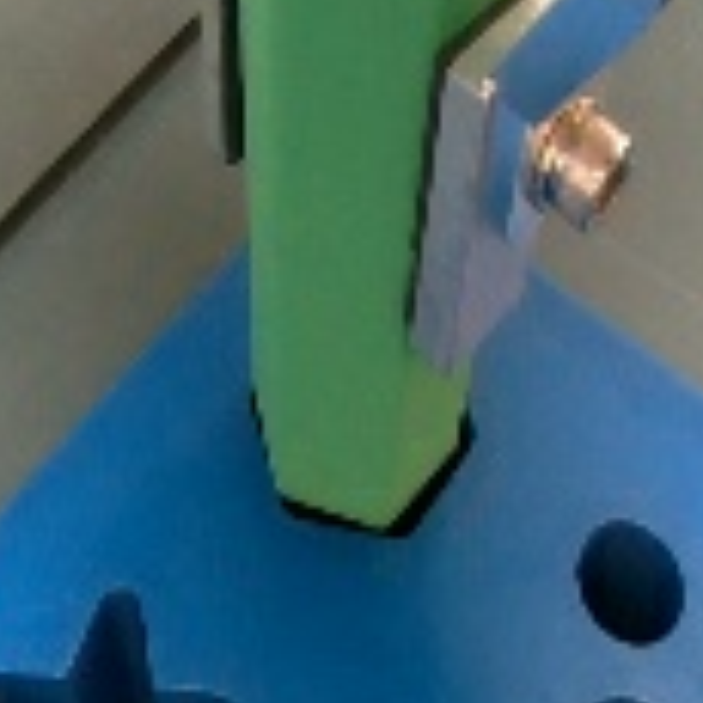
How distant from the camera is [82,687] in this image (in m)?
0.165

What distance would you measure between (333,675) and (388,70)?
7.8cm

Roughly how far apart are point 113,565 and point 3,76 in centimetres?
14.5

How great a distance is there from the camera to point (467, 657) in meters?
0.164

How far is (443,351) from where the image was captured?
5.68 inches

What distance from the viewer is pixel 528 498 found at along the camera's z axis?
7.04 inches

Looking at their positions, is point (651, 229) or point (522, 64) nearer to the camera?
point (522, 64)

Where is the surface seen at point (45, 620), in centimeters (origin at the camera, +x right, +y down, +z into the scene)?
(-5.4, 3.6, 16.4)

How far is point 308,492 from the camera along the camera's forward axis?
16.9cm

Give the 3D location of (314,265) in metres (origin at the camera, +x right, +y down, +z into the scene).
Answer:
(-0.006, -0.010, 0.146)

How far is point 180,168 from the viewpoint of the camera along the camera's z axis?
0.942 feet

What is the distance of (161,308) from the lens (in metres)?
0.262

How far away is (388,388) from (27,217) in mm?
161

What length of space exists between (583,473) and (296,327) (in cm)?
6.2

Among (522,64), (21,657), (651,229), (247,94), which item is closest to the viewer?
(522,64)

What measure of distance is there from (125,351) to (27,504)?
82 mm

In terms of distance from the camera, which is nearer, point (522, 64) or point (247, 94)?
point (522, 64)

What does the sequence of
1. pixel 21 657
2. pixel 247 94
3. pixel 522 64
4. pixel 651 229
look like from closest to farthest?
pixel 522 64 < pixel 247 94 < pixel 21 657 < pixel 651 229

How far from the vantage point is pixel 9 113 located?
0.889 ft

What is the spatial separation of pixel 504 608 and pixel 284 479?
0.042 m

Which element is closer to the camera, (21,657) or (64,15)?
(21,657)

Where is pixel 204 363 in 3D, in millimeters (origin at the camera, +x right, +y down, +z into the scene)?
(-30, 2, 191)

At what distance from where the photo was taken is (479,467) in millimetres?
182
